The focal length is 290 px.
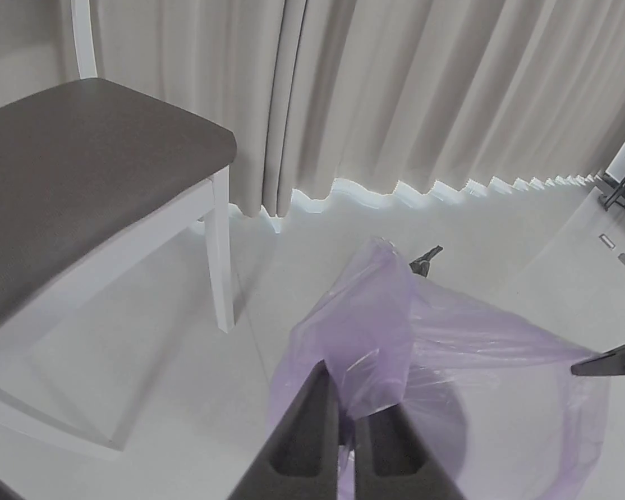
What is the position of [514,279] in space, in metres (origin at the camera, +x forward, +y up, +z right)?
(0.877, -0.119, 0.696)

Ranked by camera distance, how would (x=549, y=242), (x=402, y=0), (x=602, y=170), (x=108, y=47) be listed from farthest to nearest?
(x=602, y=170)
(x=549, y=242)
(x=402, y=0)
(x=108, y=47)

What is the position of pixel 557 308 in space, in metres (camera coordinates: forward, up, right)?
(0.803, -0.230, 0.832)

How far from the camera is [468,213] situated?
1.09 meters

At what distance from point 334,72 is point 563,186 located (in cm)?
183.9

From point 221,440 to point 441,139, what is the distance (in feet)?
3.25

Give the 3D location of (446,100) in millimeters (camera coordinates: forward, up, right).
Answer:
(765, 454, 413)

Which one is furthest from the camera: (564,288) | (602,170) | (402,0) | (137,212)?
(602,170)

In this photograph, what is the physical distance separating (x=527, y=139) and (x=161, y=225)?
4.552 ft

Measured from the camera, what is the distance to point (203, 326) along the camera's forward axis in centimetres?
62.0

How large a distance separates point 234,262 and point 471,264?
2.461 feet

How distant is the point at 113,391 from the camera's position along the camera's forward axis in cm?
48.4

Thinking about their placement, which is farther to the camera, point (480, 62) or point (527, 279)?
point (527, 279)

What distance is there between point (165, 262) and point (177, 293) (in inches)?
3.95

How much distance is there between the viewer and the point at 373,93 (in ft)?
2.32

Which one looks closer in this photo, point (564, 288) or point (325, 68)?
point (325, 68)

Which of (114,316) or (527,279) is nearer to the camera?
(114,316)

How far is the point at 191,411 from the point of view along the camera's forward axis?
19.75 inches

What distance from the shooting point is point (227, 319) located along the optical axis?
584 mm

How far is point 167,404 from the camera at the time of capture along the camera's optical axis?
499 millimetres

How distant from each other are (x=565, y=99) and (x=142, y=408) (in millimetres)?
1669

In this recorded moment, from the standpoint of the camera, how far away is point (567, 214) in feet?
4.10

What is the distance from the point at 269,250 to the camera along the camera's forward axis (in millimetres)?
809
